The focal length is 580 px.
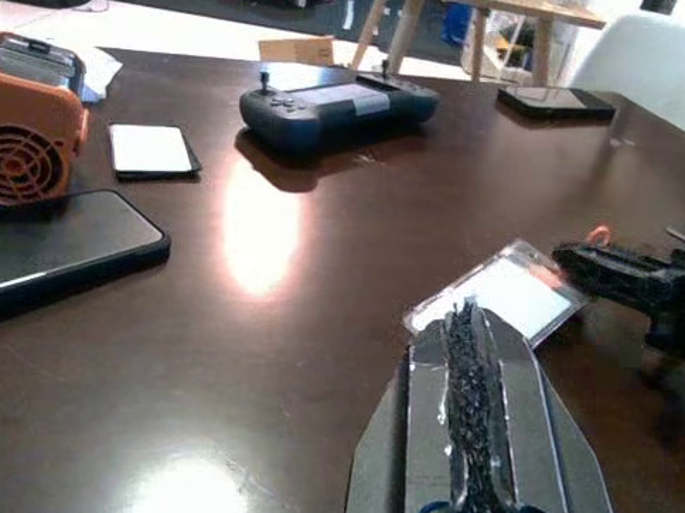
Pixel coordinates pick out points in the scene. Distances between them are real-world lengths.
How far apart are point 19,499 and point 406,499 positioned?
0.196 metres

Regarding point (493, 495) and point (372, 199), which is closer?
point (493, 495)

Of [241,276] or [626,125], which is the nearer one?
[241,276]

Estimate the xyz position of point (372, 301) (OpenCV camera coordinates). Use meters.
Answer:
(0.019, 0.026, 0.338)

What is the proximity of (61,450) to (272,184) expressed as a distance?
0.849 feet

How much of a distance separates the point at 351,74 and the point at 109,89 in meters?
0.247

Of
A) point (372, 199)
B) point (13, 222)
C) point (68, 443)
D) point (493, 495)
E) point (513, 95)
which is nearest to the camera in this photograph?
point (493, 495)

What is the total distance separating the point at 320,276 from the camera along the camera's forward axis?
35.3cm

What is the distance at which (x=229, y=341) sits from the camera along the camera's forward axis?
0.293m

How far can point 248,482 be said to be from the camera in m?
0.228

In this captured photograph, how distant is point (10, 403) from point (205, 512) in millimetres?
97

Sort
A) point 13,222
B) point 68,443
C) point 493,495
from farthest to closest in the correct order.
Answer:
1. point 13,222
2. point 68,443
3. point 493,495

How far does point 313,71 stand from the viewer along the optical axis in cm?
63.1

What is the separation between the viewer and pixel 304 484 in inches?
9.08

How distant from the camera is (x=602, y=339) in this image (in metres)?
0.340

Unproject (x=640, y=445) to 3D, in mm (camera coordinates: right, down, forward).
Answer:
(145, 92, 273)

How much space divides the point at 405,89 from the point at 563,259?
11.93 inches

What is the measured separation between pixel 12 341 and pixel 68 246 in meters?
0.064

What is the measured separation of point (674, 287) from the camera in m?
0.283

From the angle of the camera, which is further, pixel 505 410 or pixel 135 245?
pixel 135 245

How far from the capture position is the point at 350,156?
0.520 metres

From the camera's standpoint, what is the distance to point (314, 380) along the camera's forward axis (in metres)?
0.278

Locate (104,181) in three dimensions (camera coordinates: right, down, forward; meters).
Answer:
(-0.165, -0.053, 0.405)
